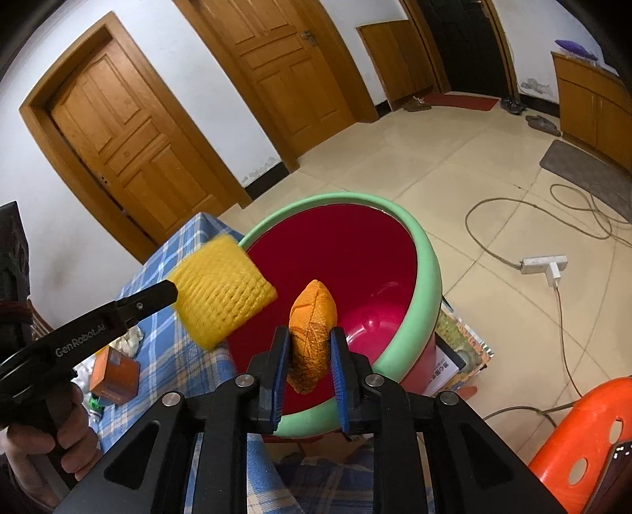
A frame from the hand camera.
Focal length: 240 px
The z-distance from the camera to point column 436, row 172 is 103.9 centimetres.
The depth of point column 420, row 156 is 118.4 centimetres.
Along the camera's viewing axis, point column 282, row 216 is 29.2 centimetres out.
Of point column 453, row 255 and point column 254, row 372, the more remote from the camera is point column 453, row 255.
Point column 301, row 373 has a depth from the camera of 11.1 centimetres.
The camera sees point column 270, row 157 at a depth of 165.1 centimetres.
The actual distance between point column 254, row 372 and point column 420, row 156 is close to 144.8 centimetres.
